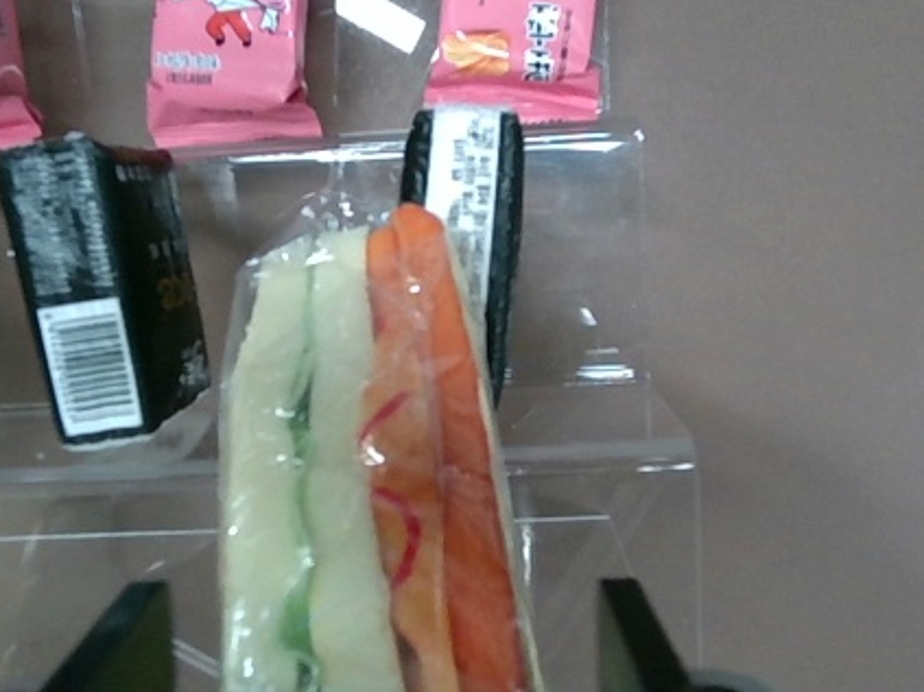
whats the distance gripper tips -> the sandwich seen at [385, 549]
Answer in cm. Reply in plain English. Around 2.2 cm, I'd say.
